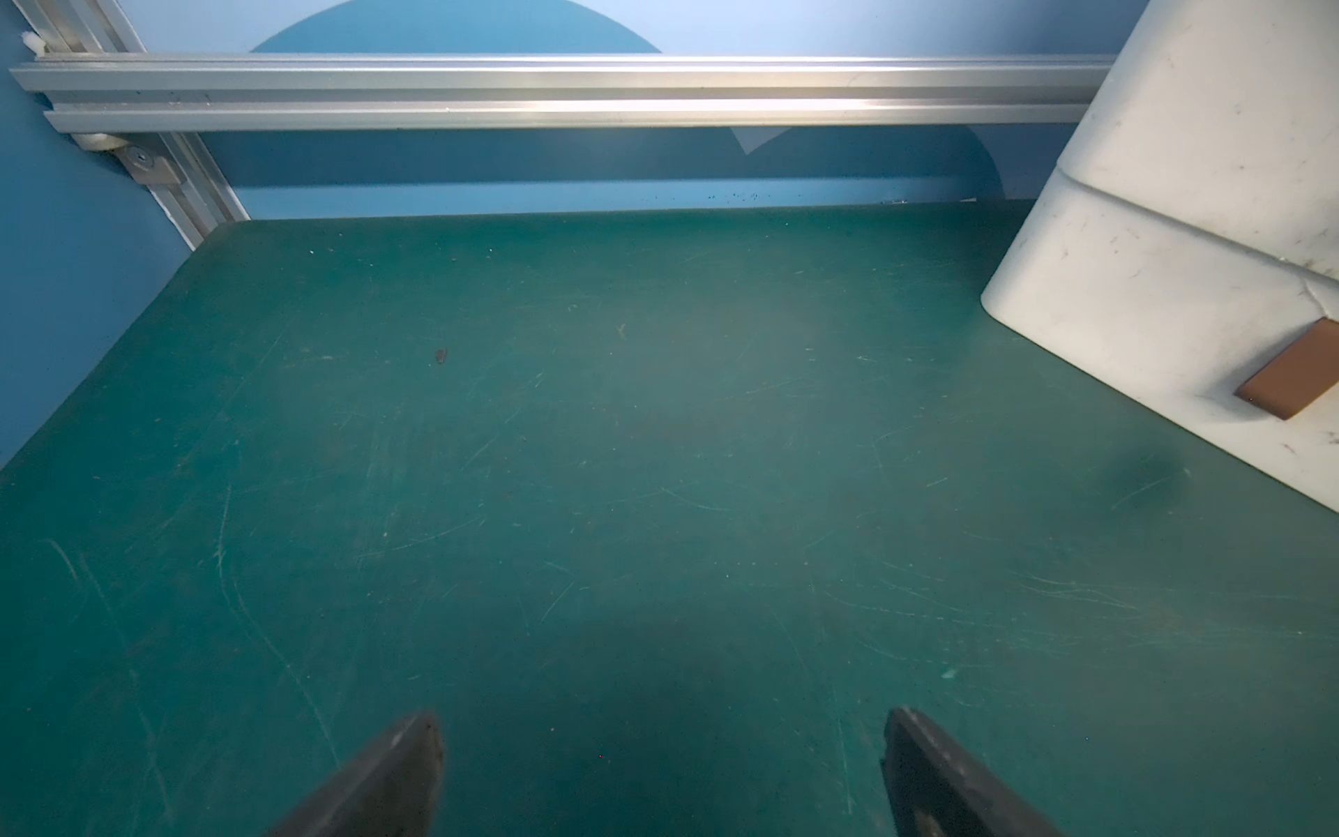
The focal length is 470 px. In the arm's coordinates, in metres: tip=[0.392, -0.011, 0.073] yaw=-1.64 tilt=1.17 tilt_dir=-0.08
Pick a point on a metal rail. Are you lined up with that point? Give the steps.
Metal rail: pixel (132, 91)
Going straight down, the gripper lands at: (659, 767)
Error right in the picture ≈ -0.300 m
Error up in the picture ≈ 0.295 m
Picture right, in the arm's axes = (cos(yaw), sin(yaw)) = (cos(-1.64), sin(-1.64)) = (-0.069, -0.998)
Picture up, in the arm's axes = (-sin(yaw), cos(yaw)) = (0.998, -0.069)
Move = error right · picture right + error up · picture up = -0.300 · (-0.069, -0.998) + 0.295 · (0.998, -0.069) = (0.315, 0.279) m
Target = tip + move = (0.392, -0.011) + (0.315, 0.279) = (0.707, 0.268) m
Length of the move = √(0.315² + 0.279²) = 0.421 m
Lined up (within 0.02 m)? 0.421 ≥ 0.02, so no
